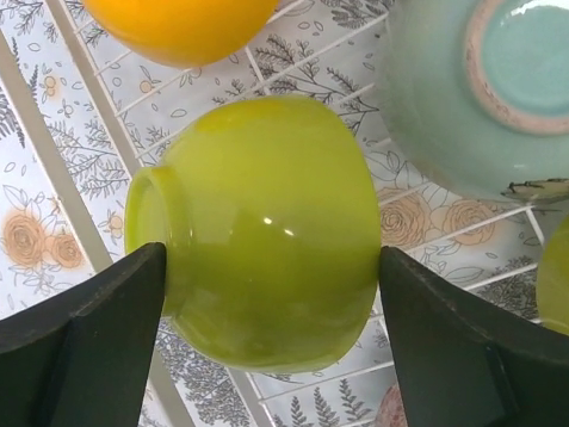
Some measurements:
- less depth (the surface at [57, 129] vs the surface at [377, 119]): The surface at [377, 119]
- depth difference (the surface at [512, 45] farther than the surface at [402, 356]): 0.021 meters
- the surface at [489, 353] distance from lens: 0.075 meters
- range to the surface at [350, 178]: 0.141 meters
